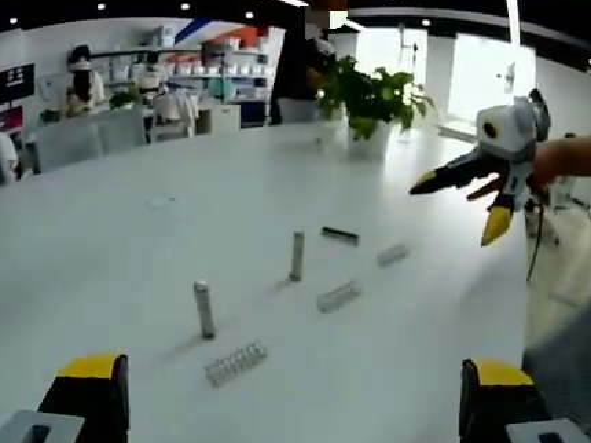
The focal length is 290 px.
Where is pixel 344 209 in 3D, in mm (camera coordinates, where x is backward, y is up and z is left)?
(-512, 21, -86)

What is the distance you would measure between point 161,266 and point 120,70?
5.341 metres

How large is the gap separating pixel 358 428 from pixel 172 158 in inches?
32.92

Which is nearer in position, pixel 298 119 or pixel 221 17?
pixel 298 119

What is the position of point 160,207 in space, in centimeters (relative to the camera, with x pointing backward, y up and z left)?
(-49.2, 2.7, 24.7)

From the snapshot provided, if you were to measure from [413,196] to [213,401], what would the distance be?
55.8cm

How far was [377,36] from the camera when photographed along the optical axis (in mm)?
4811

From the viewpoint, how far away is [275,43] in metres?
5.297

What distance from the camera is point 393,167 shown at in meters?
0.826

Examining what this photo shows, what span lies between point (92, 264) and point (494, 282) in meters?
0.540

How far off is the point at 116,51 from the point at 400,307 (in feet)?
18.461

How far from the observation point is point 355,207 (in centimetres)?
52.5

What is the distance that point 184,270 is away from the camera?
1.080 ft

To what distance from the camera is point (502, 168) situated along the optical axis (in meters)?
0.298

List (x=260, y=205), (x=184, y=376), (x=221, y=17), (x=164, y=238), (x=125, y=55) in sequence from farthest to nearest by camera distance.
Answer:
1. (x=221, y=17)
2. (x=125, y=55)
3. (x=260, y=205)
4. (x=164, y=238)
5. (x=184, y=376)

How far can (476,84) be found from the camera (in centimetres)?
393.3

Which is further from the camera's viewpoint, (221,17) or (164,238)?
(221,17)

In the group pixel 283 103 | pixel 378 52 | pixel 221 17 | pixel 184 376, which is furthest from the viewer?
pixel 378 52

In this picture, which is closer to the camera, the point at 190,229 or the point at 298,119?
the point at 190,229

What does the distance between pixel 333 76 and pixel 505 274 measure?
80.9 cm

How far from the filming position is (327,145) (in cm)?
103.7

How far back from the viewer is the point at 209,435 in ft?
0.509

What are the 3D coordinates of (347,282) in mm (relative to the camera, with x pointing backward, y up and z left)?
(-322, -69, -58)
